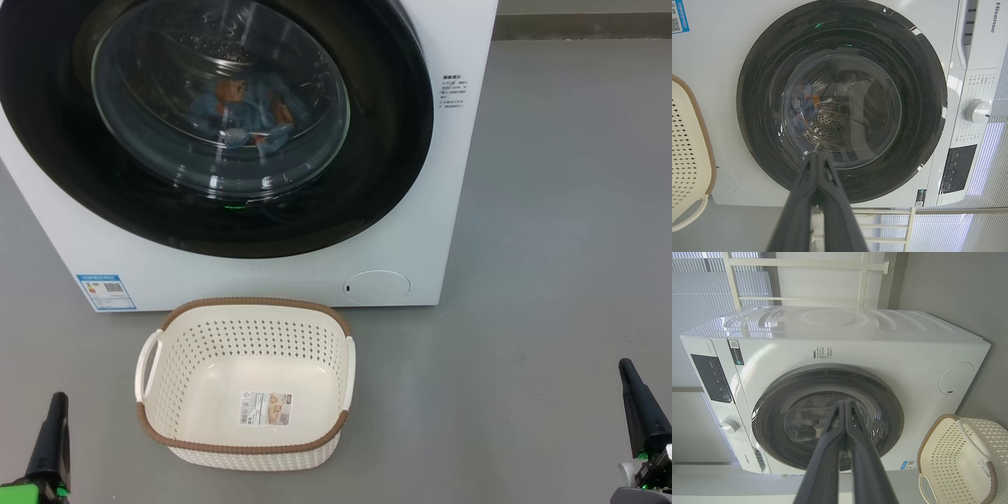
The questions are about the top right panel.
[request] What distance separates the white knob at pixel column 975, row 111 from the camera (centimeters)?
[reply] Its depth is about 39.2 cm.
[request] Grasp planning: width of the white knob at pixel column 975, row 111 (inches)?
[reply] It's about 2.1 in across.
